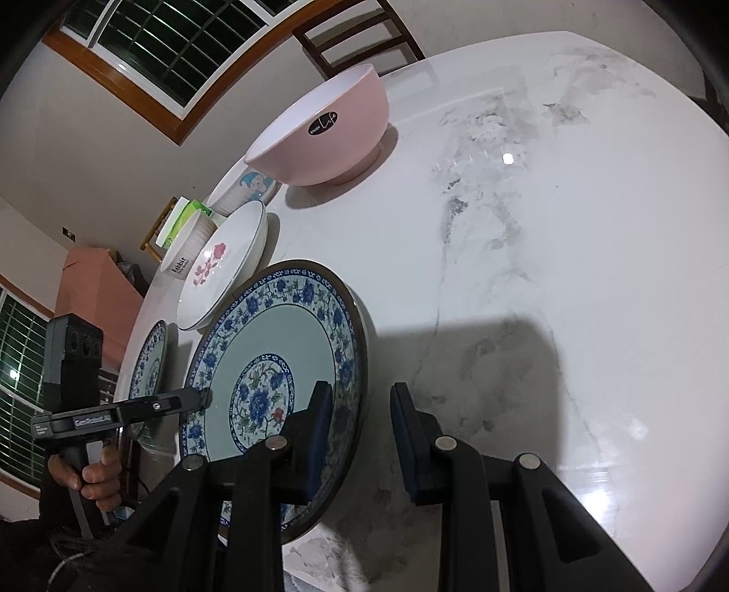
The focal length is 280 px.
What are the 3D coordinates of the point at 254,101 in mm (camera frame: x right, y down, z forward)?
(-455, -928, 890)

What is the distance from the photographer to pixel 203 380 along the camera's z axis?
217 millimetres

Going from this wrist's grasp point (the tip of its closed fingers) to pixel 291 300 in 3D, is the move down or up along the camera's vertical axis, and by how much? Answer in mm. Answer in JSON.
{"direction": "up", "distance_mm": 47}

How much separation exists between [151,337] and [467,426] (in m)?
0.497

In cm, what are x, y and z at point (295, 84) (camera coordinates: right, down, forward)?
(-26.0, -94.2, 83.1)

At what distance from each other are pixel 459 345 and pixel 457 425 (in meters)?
0.037

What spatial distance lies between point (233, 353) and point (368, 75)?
0.815 feet

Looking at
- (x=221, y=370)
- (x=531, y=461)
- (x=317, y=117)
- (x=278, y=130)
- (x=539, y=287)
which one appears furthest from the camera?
(x=278, y=130)

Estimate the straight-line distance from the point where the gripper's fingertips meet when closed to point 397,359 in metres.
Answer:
0.025

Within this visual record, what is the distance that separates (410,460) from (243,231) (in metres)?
0.332

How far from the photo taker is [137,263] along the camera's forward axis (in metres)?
1.946

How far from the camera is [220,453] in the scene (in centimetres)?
17.5

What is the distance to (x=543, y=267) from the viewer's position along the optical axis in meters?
0.113

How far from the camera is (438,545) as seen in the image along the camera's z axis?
0.280ft

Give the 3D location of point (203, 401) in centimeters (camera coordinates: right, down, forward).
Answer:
(-13.5, 7.5, 20.7)

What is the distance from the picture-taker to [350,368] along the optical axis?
0.134 metres

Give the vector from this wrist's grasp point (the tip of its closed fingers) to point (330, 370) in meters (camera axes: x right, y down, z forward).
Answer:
(-0.017, -0.007, 0.020)

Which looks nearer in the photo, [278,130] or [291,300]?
[291,300]

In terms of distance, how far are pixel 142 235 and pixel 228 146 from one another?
46.90 inches

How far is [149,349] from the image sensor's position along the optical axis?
38.6cm

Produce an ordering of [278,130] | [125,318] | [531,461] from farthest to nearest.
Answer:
[125,318] → [278,130] → [531,461]

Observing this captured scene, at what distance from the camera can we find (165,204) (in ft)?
4.584

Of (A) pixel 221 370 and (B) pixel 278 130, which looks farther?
(B) pixel 278 130

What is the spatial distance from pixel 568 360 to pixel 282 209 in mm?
316

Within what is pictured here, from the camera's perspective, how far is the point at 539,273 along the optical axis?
0.113 meters

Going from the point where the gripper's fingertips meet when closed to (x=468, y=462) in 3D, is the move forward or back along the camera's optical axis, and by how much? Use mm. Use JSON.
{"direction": "back", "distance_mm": 63}

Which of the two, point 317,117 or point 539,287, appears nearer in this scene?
point 539,287
